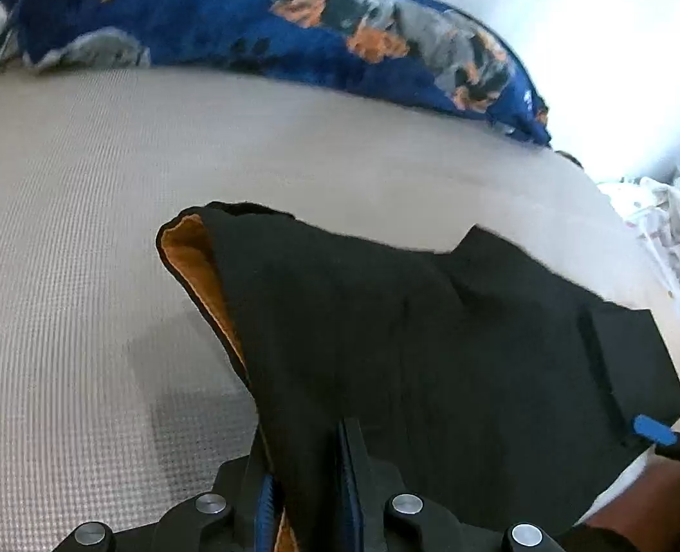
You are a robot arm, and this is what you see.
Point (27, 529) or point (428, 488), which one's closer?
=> Comparing point (428, 488) with point (27, 529), the nearer to the camera is point (27, 529).
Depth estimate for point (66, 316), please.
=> From where the picture was taken, point (66, 316) is about 17.3 centimeters away.
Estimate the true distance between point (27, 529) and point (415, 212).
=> Point (27, 529) and point (415, 212) are 36.1 centimeters apart.
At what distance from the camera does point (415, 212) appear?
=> Point (415, 212) is at a depth of 35.3 centimeters.
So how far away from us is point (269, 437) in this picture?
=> The distance from the camera to point (269, 437) comes out to 10.1 centimeters.
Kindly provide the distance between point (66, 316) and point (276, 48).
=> The Euclidean distance from point (66, 316) to point (276, 48) measures 37.5 centimeters.
